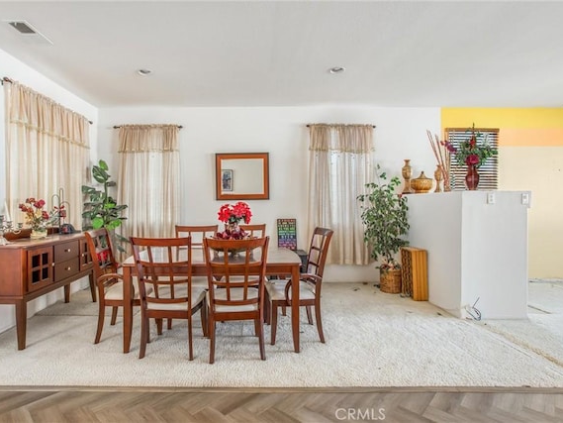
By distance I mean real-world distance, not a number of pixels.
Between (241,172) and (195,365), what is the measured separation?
2.97 metres

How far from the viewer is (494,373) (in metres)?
2.25

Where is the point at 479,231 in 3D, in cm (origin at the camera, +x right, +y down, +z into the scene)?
(204, 20, 326)

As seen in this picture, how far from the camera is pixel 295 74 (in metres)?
3.54

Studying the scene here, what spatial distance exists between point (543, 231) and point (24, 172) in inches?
273

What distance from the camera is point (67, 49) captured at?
2855mm

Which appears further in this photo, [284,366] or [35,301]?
[35,301]

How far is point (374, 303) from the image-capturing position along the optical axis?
3786mm

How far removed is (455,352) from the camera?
8.41 ft

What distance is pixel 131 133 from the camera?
457 cm

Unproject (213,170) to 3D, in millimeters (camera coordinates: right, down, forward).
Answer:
(-1047, -620, 4752)

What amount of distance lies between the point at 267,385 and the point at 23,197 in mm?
3007

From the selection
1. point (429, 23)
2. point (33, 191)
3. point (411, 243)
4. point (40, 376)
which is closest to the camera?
point (40, 376)

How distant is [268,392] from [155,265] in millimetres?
1193

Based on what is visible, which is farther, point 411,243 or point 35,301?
point 411,243

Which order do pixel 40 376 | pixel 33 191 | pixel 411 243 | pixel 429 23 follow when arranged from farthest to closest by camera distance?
pixel 411 243
pixel 33 191
pixel 429 23
pixel 40 376

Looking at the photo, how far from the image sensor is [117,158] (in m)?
4.71

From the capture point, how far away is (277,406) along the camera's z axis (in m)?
1.88

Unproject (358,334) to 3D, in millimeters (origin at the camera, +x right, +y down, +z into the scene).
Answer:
(709, 1131, 2895)

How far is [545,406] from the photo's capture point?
1.91 metres

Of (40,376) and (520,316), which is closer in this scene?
(40,376)

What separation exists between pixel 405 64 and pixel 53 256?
13.0 ft

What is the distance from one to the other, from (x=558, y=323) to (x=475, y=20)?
2.99m
